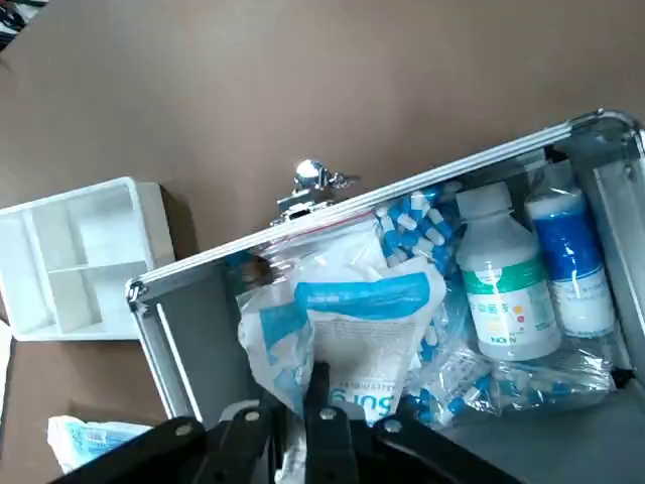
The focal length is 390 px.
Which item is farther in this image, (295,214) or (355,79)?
(355,79)

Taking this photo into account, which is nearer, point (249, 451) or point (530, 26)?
point (249, 451)

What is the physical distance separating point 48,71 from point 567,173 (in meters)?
0.468

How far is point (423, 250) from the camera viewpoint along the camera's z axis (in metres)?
0.230

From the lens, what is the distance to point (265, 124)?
307 millimetres

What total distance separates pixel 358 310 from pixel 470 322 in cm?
11.5

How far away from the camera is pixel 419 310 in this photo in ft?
0.515

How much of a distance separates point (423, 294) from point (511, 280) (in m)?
0.082

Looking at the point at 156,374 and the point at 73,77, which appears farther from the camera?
the point at 73,77

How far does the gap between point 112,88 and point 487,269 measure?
1.182 ft

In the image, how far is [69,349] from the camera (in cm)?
44.4

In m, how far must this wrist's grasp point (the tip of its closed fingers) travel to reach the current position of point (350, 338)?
0.025

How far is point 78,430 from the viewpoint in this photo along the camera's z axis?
1.446 feet

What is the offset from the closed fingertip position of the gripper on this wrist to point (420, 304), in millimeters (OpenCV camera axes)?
(47, -30, 1)

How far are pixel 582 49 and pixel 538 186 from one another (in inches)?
3.23

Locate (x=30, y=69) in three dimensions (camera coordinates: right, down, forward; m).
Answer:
(-0.301, -0.180, 0.399)

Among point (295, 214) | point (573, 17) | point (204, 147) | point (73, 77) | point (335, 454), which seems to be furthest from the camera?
point (73, 77)

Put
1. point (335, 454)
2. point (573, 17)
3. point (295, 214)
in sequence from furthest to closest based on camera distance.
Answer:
point (573, 17) → point (295, 214) → point (335, 454)

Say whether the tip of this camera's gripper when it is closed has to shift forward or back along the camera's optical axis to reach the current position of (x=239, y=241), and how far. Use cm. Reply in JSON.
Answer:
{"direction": "forward", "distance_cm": 3.3}

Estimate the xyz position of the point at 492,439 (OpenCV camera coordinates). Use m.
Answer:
(0.098, 0.113, 0.224)

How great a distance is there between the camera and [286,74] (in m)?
0.293

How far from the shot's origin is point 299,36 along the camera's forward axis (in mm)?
285

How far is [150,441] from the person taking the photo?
0.320ft

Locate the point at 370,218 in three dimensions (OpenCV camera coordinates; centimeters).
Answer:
(2.8, -1.5, 23.1)

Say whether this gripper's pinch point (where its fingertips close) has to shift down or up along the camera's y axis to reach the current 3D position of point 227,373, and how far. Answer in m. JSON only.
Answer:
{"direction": "down", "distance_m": 0.038}

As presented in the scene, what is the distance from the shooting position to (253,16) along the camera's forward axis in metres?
0.296

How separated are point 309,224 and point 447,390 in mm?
151
